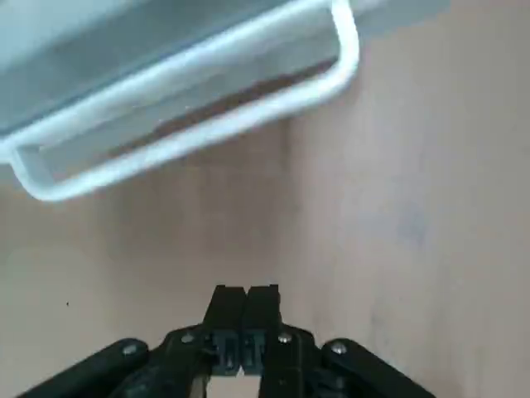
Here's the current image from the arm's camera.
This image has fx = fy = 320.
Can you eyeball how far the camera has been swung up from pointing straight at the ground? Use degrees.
13 degrees
